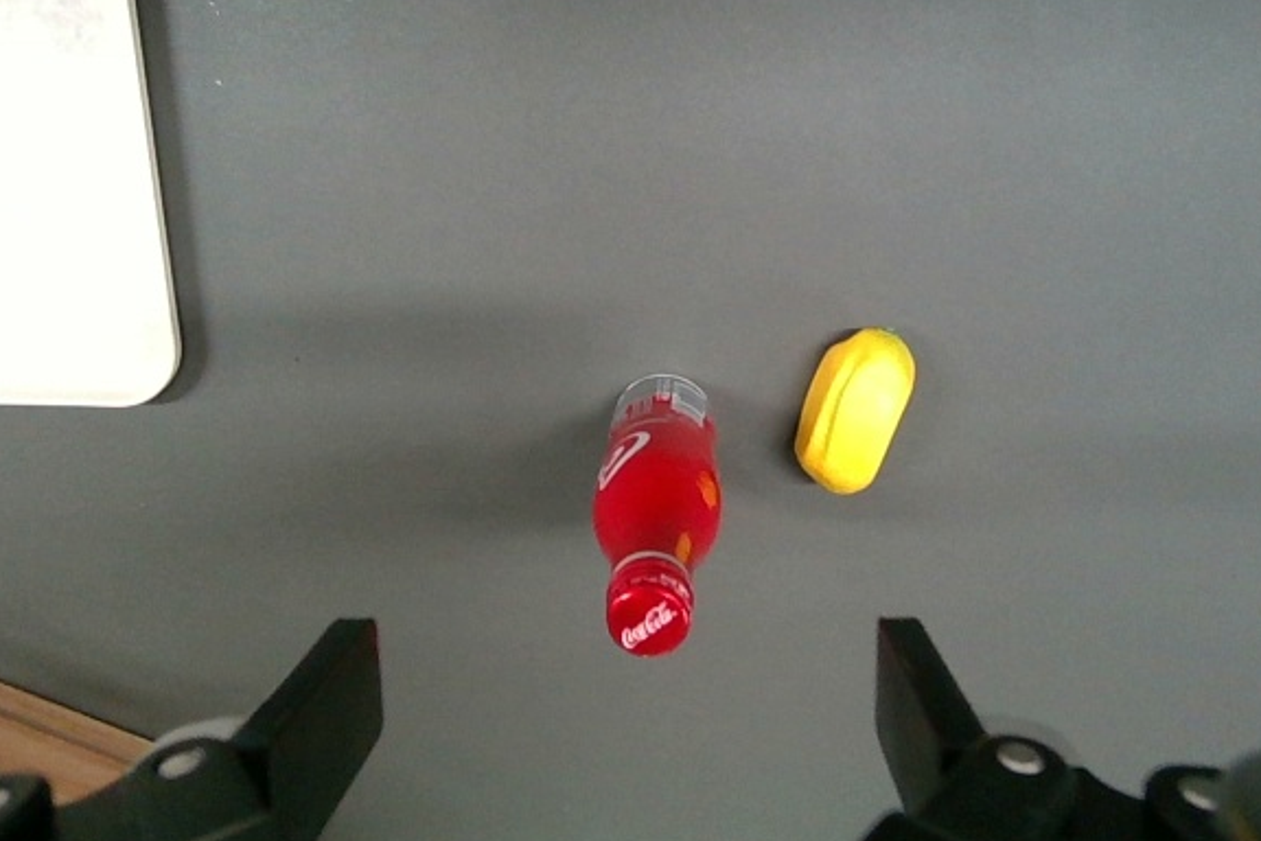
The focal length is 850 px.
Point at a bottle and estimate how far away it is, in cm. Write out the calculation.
Position in the image: (657, 480)
Edges: (594, 515), (719, 515)
Size in pixels = 719 − 594 = 125 px
Real size ≈ 4.7 cm
Depth = focal length × real size / size in pixels = 850 × 4.7 / 125 = 32.0 cm
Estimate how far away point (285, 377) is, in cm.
42.8
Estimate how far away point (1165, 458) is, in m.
0.444
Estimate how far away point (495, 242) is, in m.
0.411
